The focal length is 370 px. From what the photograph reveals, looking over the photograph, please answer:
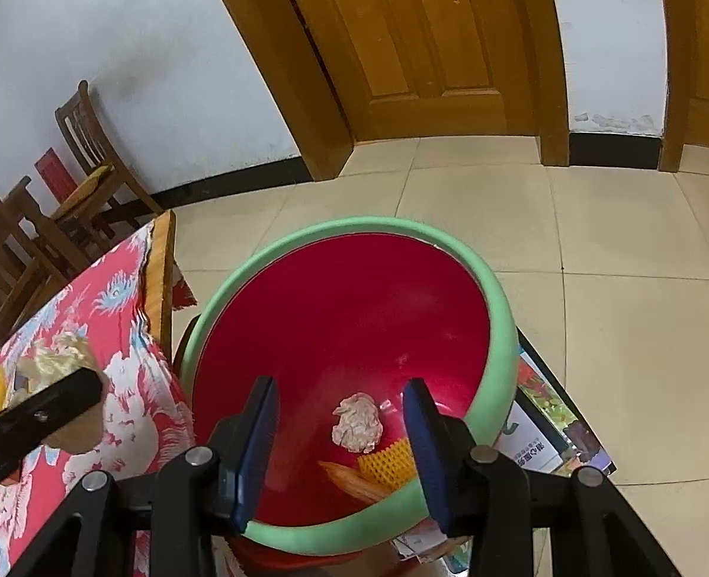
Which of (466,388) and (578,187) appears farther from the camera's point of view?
(578,187)

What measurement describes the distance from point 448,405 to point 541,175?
3.175 feet

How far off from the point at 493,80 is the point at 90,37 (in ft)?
5.758

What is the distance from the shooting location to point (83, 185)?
142.9 centimetres

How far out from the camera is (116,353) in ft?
0.844

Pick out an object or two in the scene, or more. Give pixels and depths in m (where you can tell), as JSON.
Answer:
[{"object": "basin", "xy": [499, 328], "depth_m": 0.175}, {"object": "snack packet", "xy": [353, 482]}, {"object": "paper ball", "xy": [358, 423], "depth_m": 0.403}, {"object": "yellow foam net", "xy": [389, 461]}]

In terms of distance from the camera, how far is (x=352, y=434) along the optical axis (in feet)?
1.309

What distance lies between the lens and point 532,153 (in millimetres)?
1123

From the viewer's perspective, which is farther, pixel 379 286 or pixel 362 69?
pixel 362 69

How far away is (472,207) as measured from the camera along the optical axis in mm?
1047

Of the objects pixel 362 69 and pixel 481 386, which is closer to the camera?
pixel 481 386

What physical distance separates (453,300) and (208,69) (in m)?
1.364

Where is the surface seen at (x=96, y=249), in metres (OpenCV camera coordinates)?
(-1.348, -0.211, 1.554)

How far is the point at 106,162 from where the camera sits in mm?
1495

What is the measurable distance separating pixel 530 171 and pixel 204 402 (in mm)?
1172

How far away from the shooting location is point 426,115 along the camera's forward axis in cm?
131.9

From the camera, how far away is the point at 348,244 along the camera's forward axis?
1.000ft

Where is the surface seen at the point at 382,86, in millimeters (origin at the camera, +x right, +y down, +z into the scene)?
(116, -798, 1283)
